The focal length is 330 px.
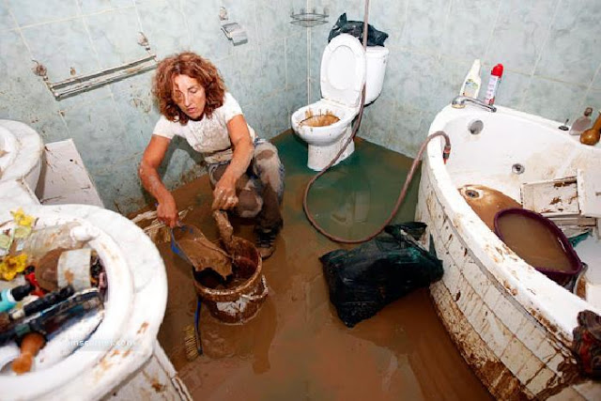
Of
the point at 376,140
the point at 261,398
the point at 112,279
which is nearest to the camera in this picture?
the point at 112,279

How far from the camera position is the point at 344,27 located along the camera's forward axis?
7.25ft

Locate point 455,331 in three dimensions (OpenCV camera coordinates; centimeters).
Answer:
(64, 54, 137)

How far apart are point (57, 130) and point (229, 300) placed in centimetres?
120

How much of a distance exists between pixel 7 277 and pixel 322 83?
207 cm

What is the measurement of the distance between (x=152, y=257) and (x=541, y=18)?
202cm

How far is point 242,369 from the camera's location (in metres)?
1.36

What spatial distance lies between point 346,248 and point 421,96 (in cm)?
118

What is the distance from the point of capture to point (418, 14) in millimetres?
1995

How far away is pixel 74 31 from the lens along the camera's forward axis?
1494mm

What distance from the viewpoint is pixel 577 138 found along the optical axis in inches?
64.2

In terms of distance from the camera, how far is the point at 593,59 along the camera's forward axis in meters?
1.57

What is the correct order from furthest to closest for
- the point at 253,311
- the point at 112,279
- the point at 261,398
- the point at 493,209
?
the point at 493,209 → the point at 253,311 → the point at 261,398 → the point at 112,279

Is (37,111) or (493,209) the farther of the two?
(493,209)

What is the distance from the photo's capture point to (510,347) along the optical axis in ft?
3.55

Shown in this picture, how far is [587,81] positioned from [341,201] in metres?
1.39

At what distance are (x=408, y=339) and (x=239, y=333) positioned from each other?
29.0 inches

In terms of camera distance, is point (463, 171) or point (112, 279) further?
point (463, 171)

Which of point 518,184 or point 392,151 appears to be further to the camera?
point 392,151

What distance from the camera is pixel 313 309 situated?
1560 mm

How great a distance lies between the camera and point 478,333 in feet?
4.01

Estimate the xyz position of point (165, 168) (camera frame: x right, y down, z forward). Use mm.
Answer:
(-862, -204, 2123)

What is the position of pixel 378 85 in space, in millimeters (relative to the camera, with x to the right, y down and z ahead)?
(546, -798, 2312)
